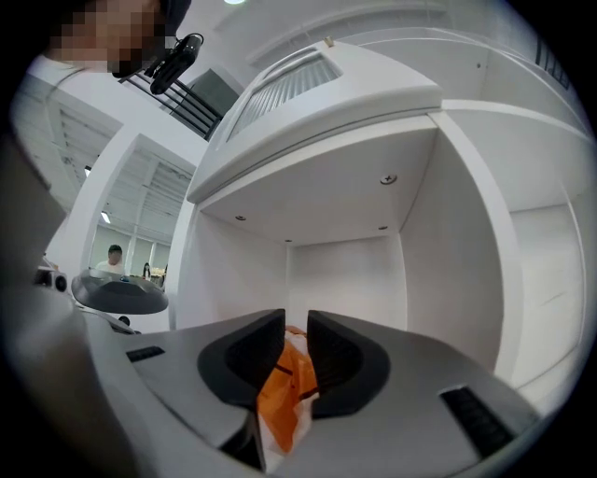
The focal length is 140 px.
> When you look at this photo, can you tell me which of the two, pixel 188,149 or pixel 270,216, is positioned farther away from the camera that took it?
Pixel 188,149
> Find the depth of pixel 229,290.
0.185m
> What's the distance to pixel 304,220 from the camera position?
0.193m
> Depth reading at pixel 333,155?
0.089m
> Which one is more in the foreground, pixel 282,274 or pixel 430,223?
Pixel 430,223
> Please give distance of pixel 188,149 from pixel 333,155.
2.001m
> what's the real distance pixel 270,216 to pixel 229,290
0.123m
